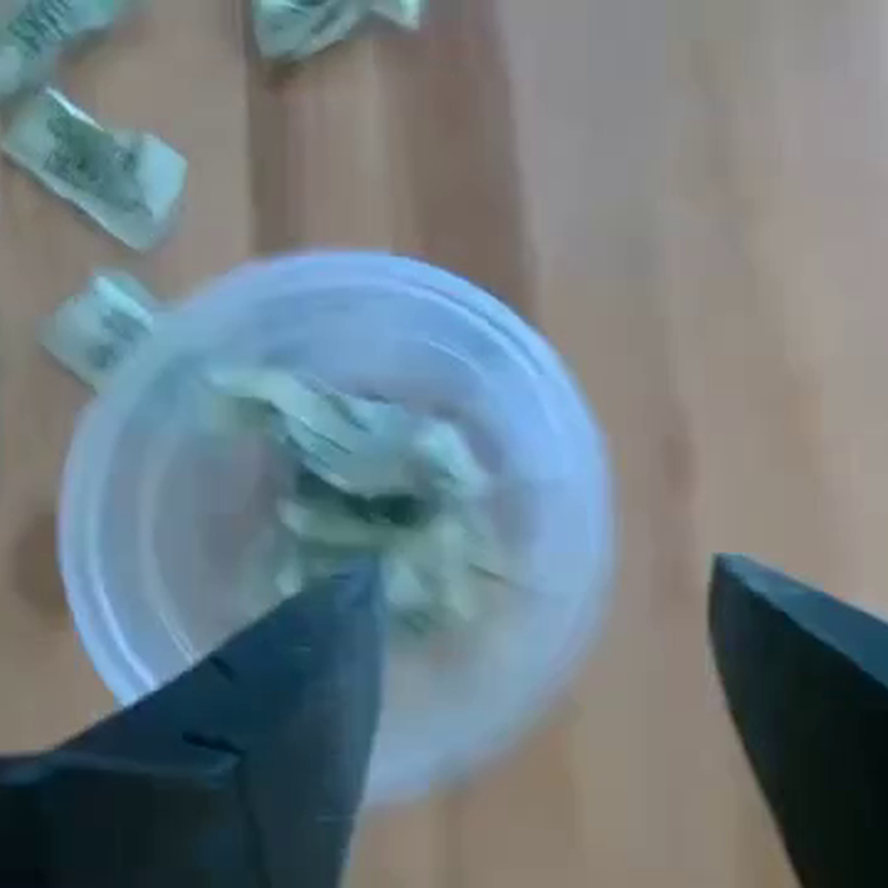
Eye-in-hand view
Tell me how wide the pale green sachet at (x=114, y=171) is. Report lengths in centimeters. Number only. 2.7
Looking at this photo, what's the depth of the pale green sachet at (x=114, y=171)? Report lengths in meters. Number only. 0.248
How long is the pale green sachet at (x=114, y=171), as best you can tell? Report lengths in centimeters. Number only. 6.0
